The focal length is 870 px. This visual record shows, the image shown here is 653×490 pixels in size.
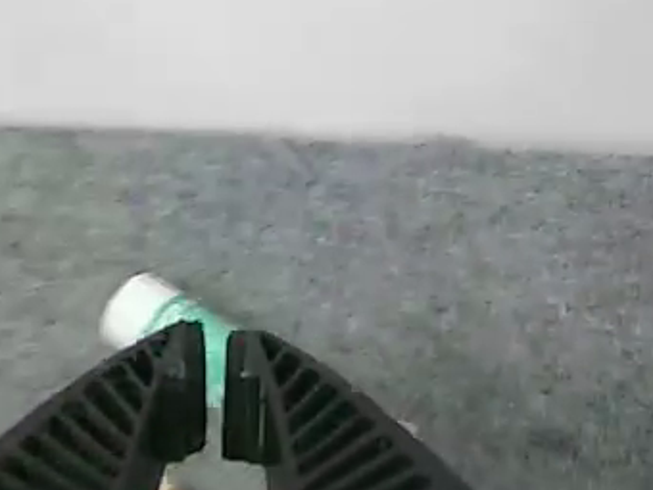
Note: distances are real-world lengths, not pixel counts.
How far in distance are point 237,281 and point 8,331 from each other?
2.66 inches

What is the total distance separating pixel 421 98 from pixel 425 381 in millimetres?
109

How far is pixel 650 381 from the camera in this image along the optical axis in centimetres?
22.8

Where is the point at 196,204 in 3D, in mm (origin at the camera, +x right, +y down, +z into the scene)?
(-41, -13, 270)

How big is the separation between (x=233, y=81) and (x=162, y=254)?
73 mm

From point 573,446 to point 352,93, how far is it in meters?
0.137

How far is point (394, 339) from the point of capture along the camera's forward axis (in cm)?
23.9

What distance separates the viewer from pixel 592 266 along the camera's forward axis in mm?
248

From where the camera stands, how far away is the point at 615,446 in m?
0.219

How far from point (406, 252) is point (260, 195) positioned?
50mm

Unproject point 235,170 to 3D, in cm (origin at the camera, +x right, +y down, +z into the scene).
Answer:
(-2.9, -2.4, 27.9)

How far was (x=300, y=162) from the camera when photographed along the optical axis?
0.280m

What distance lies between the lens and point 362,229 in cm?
26.1

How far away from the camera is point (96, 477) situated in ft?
0.327

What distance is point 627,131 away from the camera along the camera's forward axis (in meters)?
0.281

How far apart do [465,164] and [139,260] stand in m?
0.105

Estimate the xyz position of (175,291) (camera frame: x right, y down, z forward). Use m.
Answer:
(-0.044, 0.013, 0.251)

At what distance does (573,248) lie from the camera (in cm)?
25.2
